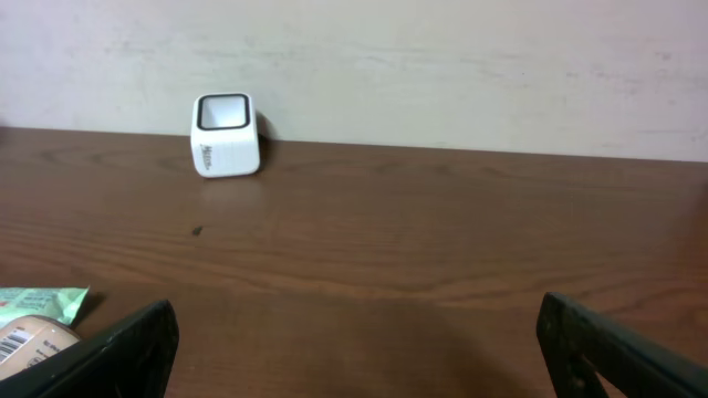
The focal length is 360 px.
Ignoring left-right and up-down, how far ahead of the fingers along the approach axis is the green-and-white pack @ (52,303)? around 0.144 meters
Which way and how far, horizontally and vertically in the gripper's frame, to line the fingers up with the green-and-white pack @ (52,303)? left: 0.233 meters; down: 0.119 meters
